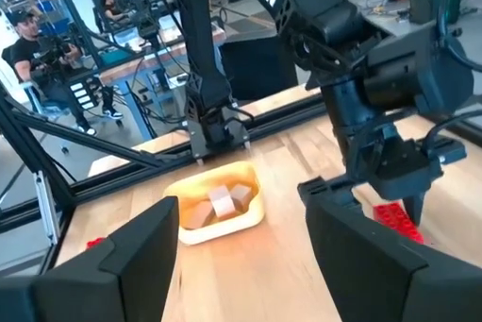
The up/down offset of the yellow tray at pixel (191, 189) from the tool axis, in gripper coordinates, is 18 cm down.
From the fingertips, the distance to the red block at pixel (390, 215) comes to 34 cm.
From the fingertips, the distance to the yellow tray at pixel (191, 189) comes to 41 cm.
